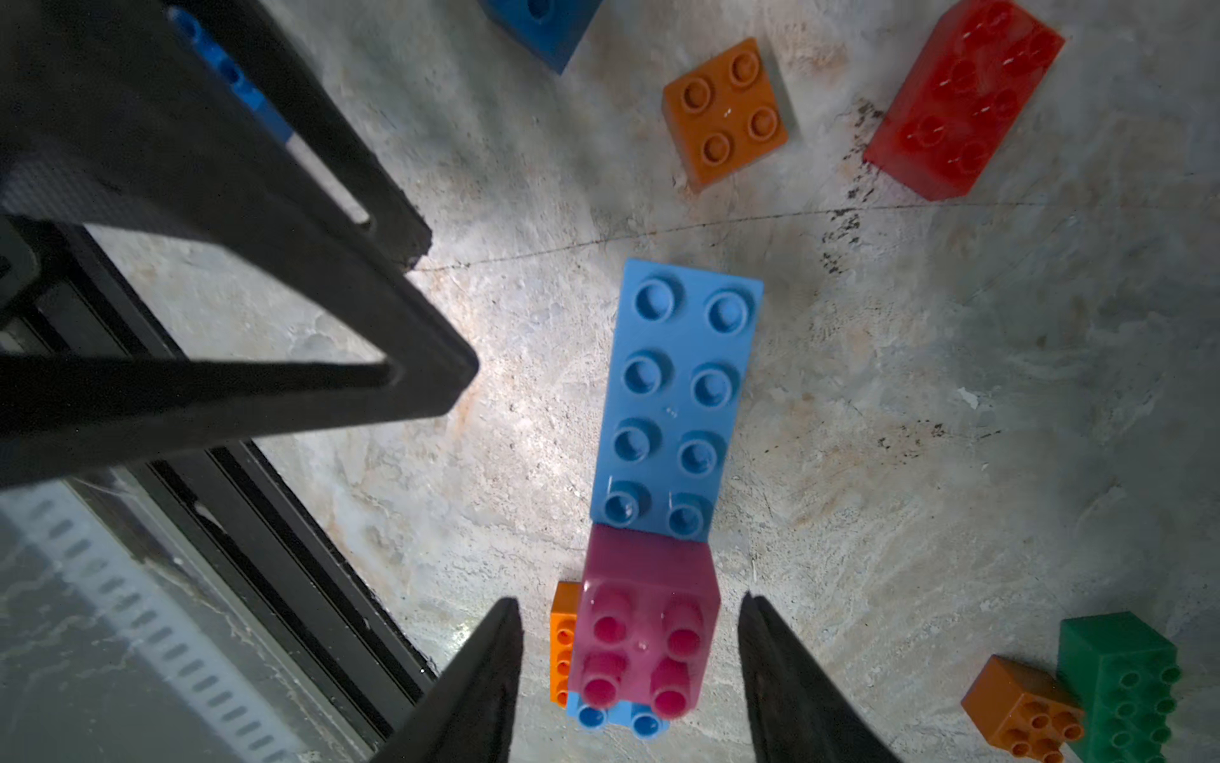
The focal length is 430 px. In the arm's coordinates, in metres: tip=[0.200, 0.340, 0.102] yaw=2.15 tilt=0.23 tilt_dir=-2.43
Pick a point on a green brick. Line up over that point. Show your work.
Green brick: at (1115, 680)
Spot straight below the gripper: (620, 615)
Gap right in the picture ~ 0.218 m
Gap up in the picture ~ -0.092 m
Picture right, in the arm's axes = (cos(yaw), sin(yaw)) = (cos(2.15), sin(2.15)) = (-0.547, 0.837)
Picture up, in the arm's axes = (-sin(yaw), cos(yaw)) = (-0.837, -0.547)
Move = gap right * picture right + gap up * picture up = 0.218 * (-0.547, 0.837) + (-0.092) * (-0.837, -0.547) = (-0.042, 0.233) m
New position = tip + move = (0.200, 0.340) + (-0.042, 0.233) = (0.158, 0.573) m
Length of the move = sqrt((-0.042)**2 + 0.233**2) = 0.237 m
Lined up before the move (within 0.02 m)? 0.237 >= 0.02, so no
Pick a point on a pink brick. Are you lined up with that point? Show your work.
Pink brick: at (646, 627)
Spot straight below the gripper: (620, 615)
Gap right in the picture ~ 0.006 m
Gap up in the picture ~ -0.004 m
Picture right, in the arm's axes = (cos(yaw), sin(yaw)) = (cos(2.15), sin(2.15)) = (-0.547, 0.837)
Picture up, in the arm's axes = (-sin(yaw), cos(yaw)) = (-0.837, -0.547)
Move = gap right * picture right + gap up * picture up = 0.006 * (-0.547, 0.837) + (-0.004) * (-0.837, -0.547) = (0.000, 0.007) m
New position = tip + move = (0.200, 0.340) + (0.000, 0.007) = (0.200, 0.347) m
Length of the move = sqrt(0.000**2 + 0.007**2) = 0.007 m
Lined up (within 0.02 m)? 0.007 < 0.02, so yes
